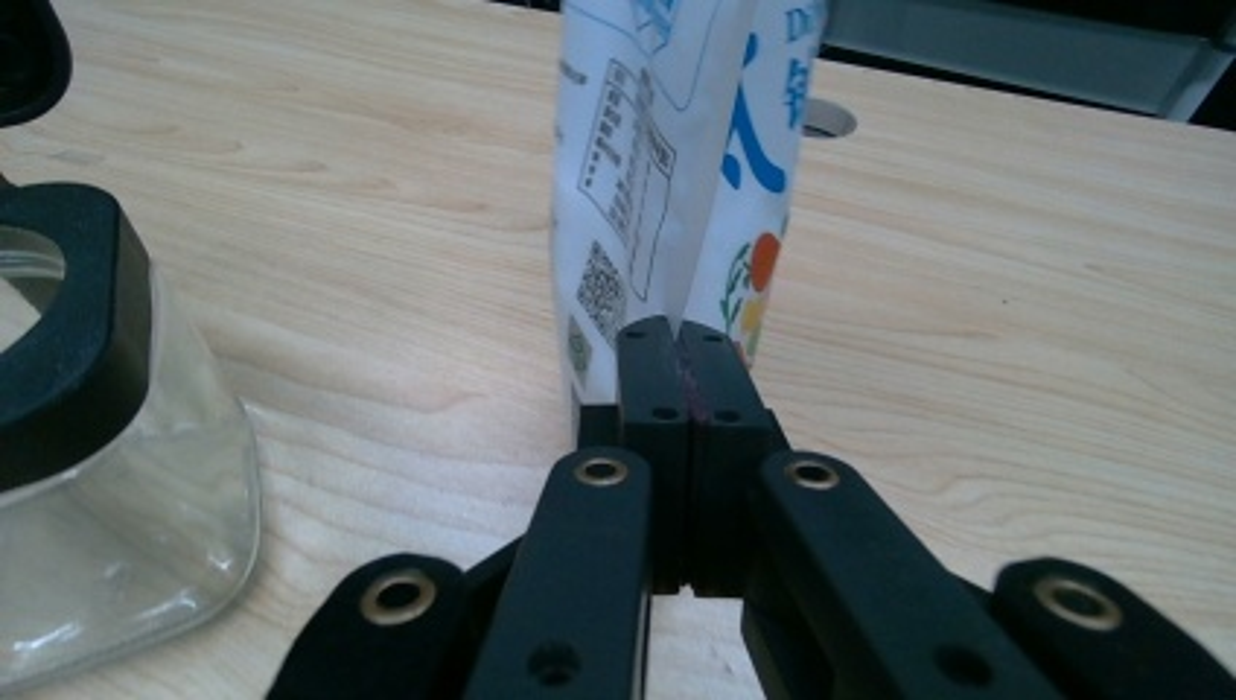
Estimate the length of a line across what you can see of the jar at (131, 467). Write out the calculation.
Real span ≈ 9.8 cm
Opposite edges: (131, 226), (131, 651)
Span in pixels = 651 − 226 = 425 px
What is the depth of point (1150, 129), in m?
0.353
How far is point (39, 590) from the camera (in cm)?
15.7
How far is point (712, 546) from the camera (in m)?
0.080
